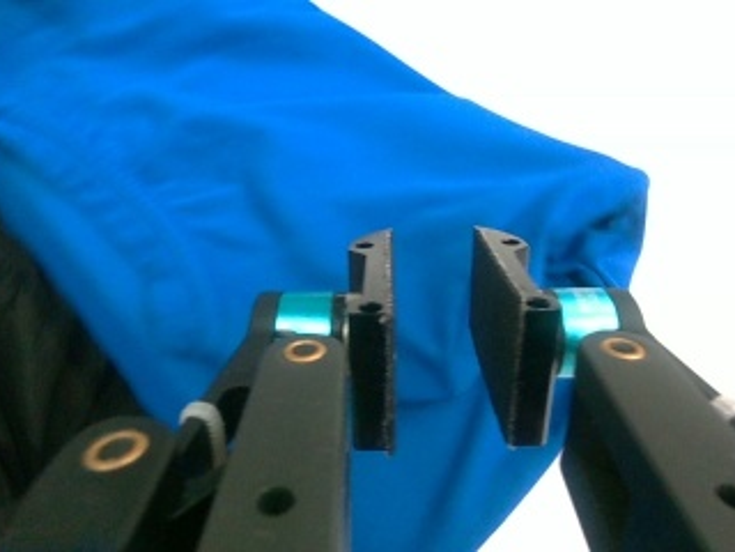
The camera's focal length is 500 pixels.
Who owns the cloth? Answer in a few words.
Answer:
Can't tell from the photo.
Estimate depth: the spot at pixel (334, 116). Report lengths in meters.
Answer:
0.194
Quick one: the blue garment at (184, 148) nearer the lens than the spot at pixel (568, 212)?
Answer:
nope
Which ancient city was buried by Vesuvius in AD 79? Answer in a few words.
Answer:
Pompeii, in Roman Italy.
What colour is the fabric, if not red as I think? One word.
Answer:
Blue
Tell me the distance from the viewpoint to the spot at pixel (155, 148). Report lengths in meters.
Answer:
0.197
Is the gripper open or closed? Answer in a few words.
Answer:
It is open.
